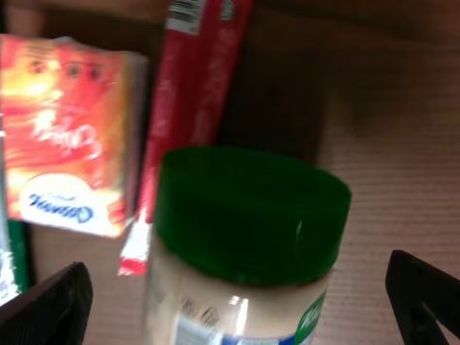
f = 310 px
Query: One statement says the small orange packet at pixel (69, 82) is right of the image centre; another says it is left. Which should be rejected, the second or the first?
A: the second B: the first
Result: B: the first
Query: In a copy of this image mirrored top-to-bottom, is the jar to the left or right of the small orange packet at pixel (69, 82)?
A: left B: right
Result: B: right
